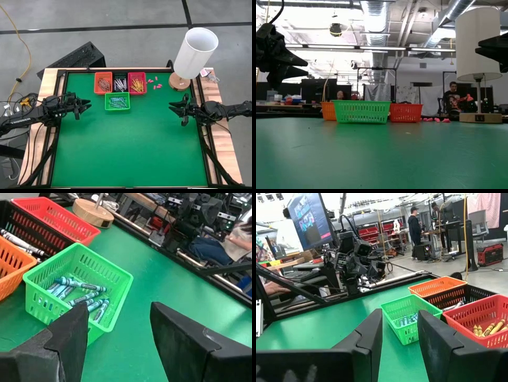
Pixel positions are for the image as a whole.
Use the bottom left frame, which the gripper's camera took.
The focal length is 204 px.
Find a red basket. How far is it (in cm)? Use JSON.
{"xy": [49, 216], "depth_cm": 47.5}
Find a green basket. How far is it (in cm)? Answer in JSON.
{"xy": [49, 296], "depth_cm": 22.0}
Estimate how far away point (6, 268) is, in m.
0.270
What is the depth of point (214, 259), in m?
2.027
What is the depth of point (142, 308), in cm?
39.2
